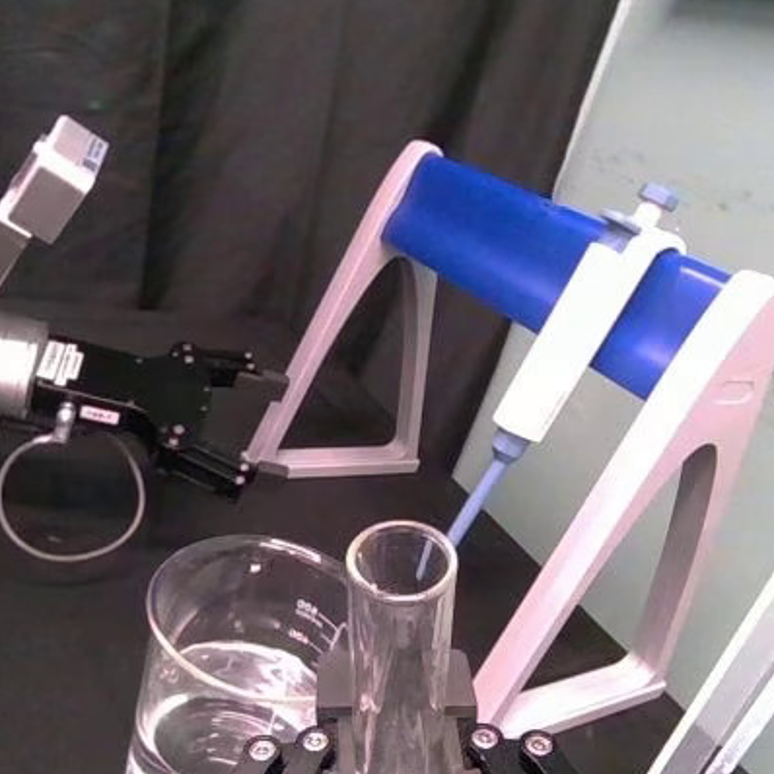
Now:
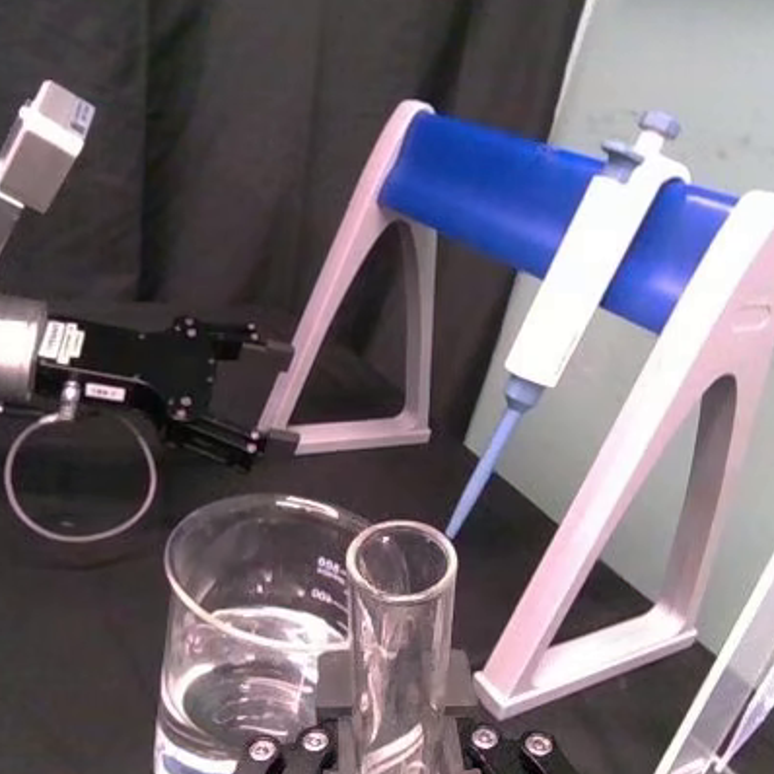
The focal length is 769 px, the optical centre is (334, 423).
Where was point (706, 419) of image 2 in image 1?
[686, 484]
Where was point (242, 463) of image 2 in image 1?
[229, 493]
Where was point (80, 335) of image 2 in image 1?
[79, 356]
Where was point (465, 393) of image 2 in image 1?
[457, 425]
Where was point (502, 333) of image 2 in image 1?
[498, 363]
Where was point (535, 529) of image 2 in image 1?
[519, 571]
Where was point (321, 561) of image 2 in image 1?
[300, 603]
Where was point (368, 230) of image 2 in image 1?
[370, 263]
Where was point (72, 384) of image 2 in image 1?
[68, 405]
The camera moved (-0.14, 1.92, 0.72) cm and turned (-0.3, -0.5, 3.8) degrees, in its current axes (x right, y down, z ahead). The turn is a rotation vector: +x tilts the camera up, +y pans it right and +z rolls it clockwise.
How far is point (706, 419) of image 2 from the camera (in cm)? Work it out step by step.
In image 1: (686, 484)
Lens distortion: small
With the camera's turn undone = (686, 484) rotated by (0.3, 0.5, -3.8) degrees = (697, 456)
Disparity in y = 456 - 419 = 37 px
Pixels from centre = 456 - 423 = 33 px
Depth = (focal length · move down - pixels from centre · move ahead) / disparity = (769 · 1.92 - 33 · 0.72) / 37 = (1476.48 - 23.76) / 37 = 1452.72 / 37 = 39.3 cm
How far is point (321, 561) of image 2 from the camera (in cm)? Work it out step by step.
In image 1: (300, 603)
Lens distortion: small
With the camera's turn undone = (300, 603) rotated by (0.3, 0.5, -3.8) degrees = (319, 600)
Disparity in y = 600 - 561 = 39 px
Pixels from centre = 600 - 423 = 177 px
Depth = (focal length · move down - pixels from centre · move ahead) / disparity = (769 · 1.92 - 177 · 0.72) / 39 = (1476.48 - 127.44) / 39 = 1349.04 / 39 = 34.6 cm
